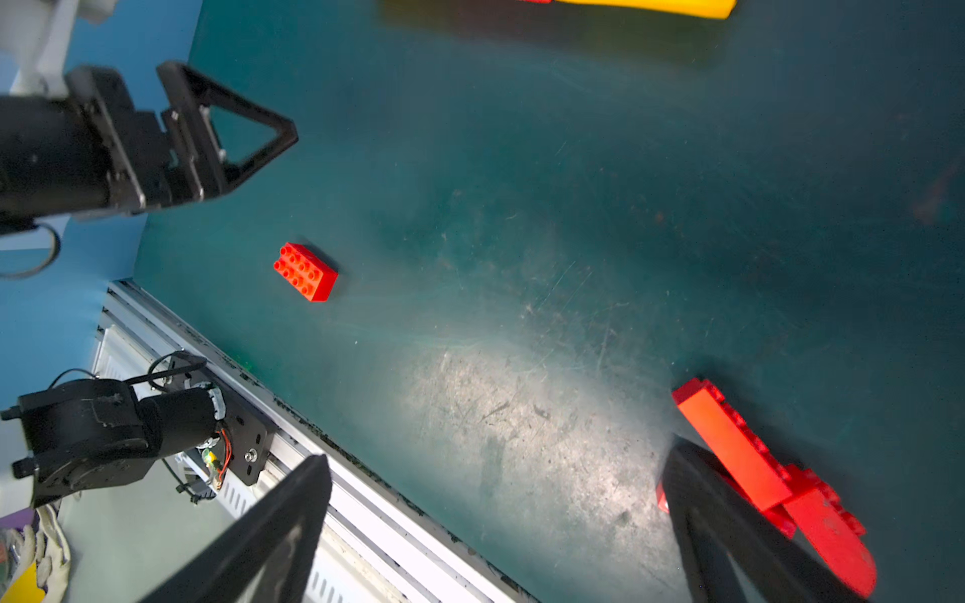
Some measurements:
Question: The length of the red lego at pixel (x=299, y=267) is what? Tell me briefly.
Answer: 2.6 inches or so.

Question: To grasp the red lego at pixel (x=299, y=267), what opening width is needed? Tell me briefly.
Answer: Looks like 1.4 inches.

Question: Tell me the distance from the viewpoint to the red lego at pixel (x=299, y=267). Tell me briefly.
Answer: Depth: 13.3 inches.

